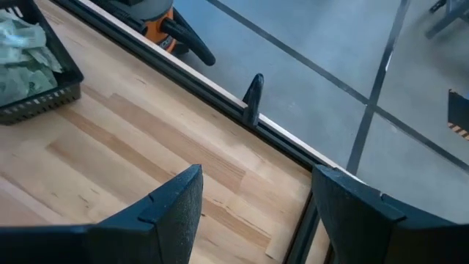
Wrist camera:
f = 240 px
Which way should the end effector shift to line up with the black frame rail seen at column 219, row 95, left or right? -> Should be left.
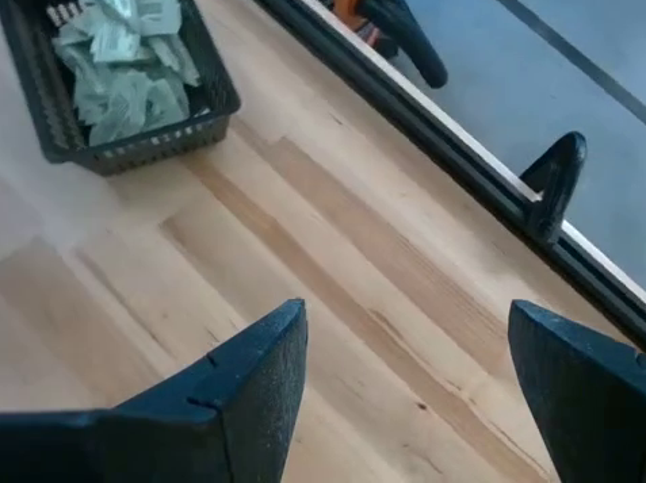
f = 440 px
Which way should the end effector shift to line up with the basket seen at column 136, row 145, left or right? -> Should be left.
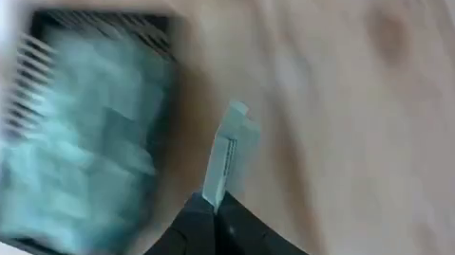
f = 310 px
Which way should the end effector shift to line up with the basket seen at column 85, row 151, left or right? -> Should be left.
